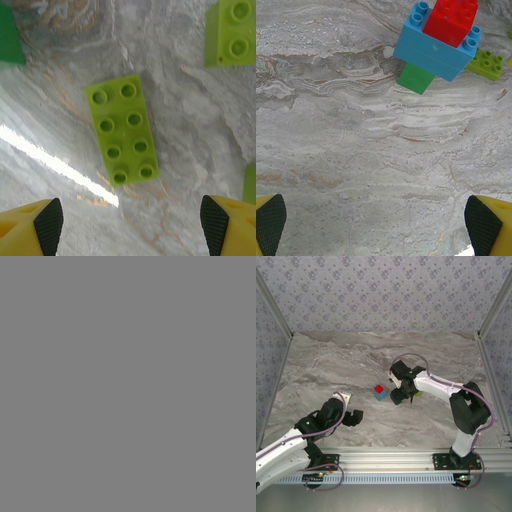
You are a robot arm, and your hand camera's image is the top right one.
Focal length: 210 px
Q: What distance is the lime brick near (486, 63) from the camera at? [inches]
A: 10.5 in or so.
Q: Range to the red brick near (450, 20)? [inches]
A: About 6.1 in.
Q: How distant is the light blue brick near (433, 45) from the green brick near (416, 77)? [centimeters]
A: Roughly 4.8 cm in a straight line.
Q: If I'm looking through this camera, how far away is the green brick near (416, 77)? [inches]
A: Estimated at 8.7 in.
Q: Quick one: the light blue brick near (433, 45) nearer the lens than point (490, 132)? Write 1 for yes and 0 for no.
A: 1
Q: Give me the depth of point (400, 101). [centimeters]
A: Point (400, 101) sits about 23.4 cm away.
